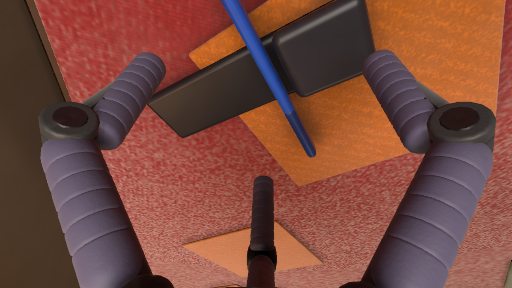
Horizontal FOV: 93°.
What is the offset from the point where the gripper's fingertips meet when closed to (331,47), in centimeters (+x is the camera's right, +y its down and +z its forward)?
(3.9, -3.9, 0.8)

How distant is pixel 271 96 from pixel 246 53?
36mm

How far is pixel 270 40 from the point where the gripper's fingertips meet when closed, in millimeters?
49

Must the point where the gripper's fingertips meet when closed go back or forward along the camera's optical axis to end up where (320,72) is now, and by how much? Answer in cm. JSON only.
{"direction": "forward", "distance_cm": 1.9}

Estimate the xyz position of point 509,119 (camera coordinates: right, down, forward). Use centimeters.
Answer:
(19.9, -1.9, 19.1)

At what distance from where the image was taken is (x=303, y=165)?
0.23 m

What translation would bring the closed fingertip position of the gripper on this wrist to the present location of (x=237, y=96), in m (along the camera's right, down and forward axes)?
(-0.017, -0.018, 0.045)

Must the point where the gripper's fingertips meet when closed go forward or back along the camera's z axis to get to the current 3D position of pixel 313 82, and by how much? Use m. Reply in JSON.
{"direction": "forward", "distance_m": 0.024}

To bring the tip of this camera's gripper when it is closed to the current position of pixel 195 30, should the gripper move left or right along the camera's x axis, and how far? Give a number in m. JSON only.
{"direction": "left", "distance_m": 0.041}

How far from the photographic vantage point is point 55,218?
46.81 inches

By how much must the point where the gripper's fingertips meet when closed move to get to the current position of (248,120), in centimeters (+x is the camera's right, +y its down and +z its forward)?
(-1.0, -0.3, 6.6)

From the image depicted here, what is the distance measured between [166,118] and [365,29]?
0.15m

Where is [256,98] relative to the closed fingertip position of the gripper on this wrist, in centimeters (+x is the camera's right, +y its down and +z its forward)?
(-0.3, -1.7, 4.6)

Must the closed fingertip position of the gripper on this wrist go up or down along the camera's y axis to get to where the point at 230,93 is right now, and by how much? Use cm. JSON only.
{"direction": "up", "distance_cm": 2.0}

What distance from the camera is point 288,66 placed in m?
0.15

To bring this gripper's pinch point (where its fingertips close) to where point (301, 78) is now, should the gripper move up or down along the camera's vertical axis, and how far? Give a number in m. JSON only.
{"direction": "up", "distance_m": 0.025}

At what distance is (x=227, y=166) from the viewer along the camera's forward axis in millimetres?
245

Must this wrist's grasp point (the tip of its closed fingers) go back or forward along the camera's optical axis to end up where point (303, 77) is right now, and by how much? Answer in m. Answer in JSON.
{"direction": "forward", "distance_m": 0.021}

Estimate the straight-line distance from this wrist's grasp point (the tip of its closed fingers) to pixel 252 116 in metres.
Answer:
0.06

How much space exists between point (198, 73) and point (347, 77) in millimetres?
96
